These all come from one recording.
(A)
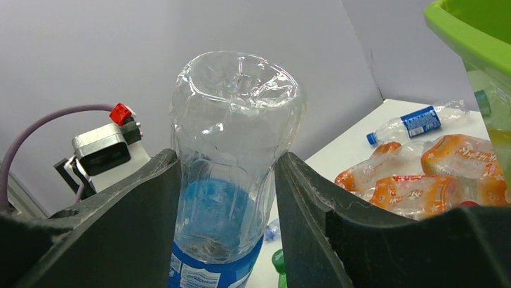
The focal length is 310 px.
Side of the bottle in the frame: right.
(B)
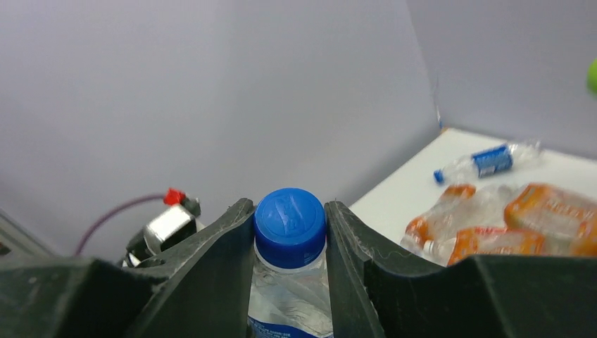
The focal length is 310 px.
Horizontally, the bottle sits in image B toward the right.
